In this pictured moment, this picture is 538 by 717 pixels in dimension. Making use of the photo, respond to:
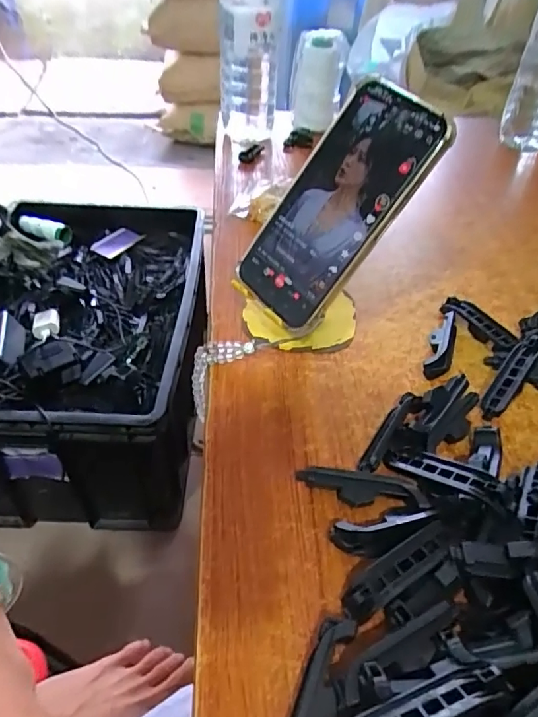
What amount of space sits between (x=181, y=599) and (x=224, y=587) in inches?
25.28

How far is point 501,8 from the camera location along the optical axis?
4.012 feet

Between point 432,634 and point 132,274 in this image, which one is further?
point 132,274

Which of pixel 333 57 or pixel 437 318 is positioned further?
pixel 333 57

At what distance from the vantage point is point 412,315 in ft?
1.444

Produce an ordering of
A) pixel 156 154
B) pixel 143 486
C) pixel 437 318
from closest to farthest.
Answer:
pixel 437 318, pixel 143 486, pixel 156 154

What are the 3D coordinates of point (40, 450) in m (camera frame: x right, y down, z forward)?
(-0.337, 0.136, 0.772)

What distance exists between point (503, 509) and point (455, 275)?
0.266 m

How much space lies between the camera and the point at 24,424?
0.711 m

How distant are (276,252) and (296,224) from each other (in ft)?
0.082

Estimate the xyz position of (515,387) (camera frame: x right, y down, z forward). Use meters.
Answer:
(0.173, 0.021, 0.362)

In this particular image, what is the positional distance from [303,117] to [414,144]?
43.1 cm

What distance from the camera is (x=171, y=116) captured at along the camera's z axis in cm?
206.4

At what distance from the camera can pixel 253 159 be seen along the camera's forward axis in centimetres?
64.4

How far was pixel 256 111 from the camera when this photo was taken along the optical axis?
25.40 inches

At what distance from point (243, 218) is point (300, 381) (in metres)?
0.233

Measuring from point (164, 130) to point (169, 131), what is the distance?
0.082 feet

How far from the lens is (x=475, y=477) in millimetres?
287

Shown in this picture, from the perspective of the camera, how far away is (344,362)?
15.36 inches

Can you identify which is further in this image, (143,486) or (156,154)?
(156,154)

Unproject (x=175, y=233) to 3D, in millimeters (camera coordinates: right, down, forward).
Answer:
(-199, -268, 1110)

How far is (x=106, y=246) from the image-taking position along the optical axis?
108.5cm

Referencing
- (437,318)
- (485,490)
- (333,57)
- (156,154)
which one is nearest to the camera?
(485,490)
